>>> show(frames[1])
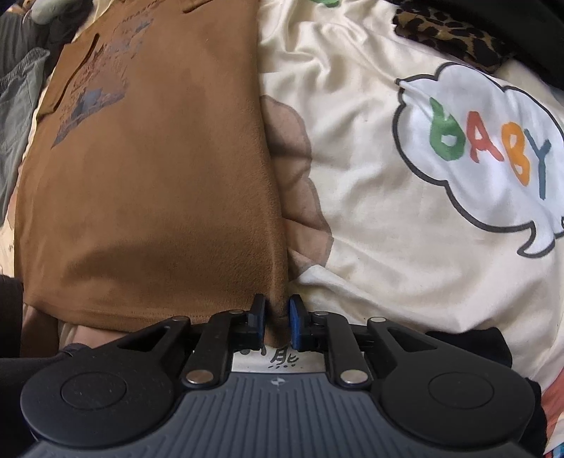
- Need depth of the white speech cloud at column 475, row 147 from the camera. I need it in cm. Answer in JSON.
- {"result_cm": 13.0}
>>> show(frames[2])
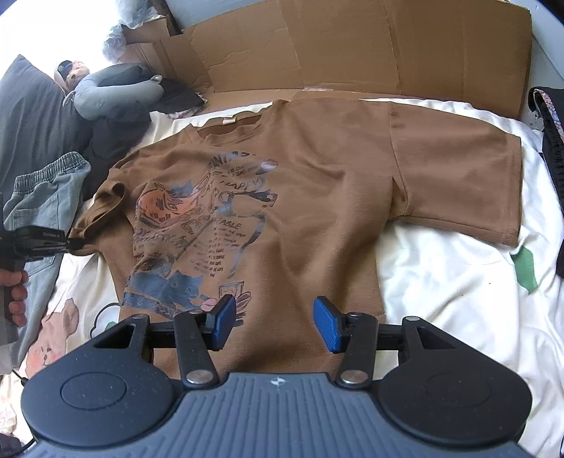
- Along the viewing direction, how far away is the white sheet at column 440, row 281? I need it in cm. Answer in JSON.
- {"result_cm": 19.2}
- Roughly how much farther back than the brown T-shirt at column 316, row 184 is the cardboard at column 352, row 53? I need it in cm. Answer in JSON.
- {"result_cm": 10.4}
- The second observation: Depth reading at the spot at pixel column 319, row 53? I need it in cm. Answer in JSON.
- {"result_cm": 40.7}
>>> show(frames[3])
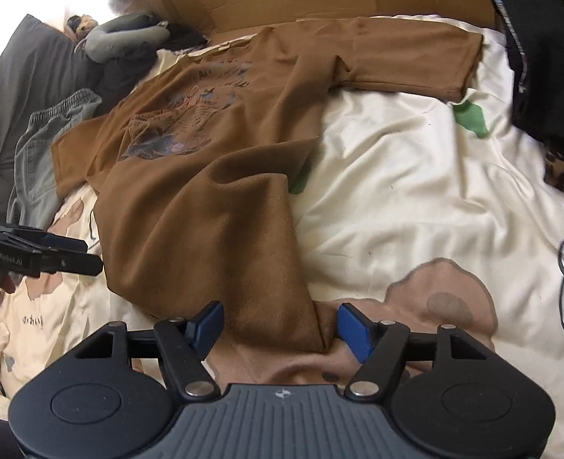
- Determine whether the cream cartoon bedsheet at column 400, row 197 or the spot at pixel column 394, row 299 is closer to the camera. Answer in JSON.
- {"result": "spot at pixel column 394, row 299"}
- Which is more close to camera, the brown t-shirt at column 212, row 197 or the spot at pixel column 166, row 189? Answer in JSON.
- {"result": "brown t-shirt at column 212, row 197"}
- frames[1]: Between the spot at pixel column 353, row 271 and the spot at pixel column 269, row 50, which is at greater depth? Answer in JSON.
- {"result": "spot at pixel column 269, row 50"}
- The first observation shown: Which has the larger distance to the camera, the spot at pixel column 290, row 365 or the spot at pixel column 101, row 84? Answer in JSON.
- {"result": "spot at pixel column 101, row 84"}
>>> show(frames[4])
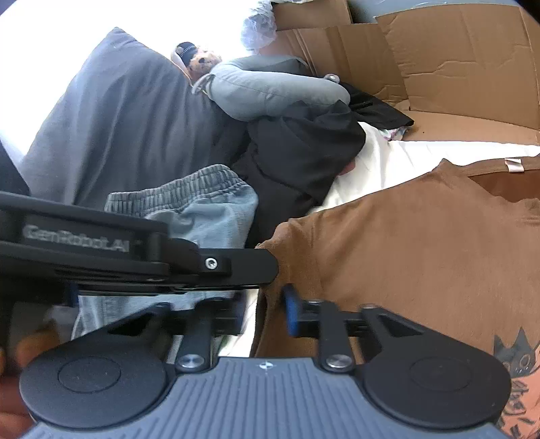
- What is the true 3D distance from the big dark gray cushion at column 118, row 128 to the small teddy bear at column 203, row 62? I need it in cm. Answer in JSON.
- {"result_cm": 23.9}
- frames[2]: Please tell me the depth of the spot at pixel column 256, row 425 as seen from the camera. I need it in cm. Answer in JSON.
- {"result_cm": 4.2}
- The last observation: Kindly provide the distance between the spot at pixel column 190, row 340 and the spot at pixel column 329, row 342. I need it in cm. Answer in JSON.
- {"result_cm": 4.1}
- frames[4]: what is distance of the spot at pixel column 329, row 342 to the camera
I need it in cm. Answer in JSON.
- {"result_cm": 6.7}
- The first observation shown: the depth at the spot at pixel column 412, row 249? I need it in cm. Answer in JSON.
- {"result_cm": 14.1}
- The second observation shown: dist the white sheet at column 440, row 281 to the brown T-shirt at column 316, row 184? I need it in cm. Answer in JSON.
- {"result_cm": 15.6}
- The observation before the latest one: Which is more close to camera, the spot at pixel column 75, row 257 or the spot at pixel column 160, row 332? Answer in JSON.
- {"result": "spot at pixel column 160, row 332"}
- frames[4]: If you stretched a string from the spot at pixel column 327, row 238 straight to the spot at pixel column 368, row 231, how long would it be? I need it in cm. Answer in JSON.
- {"result_cm": 4.7}
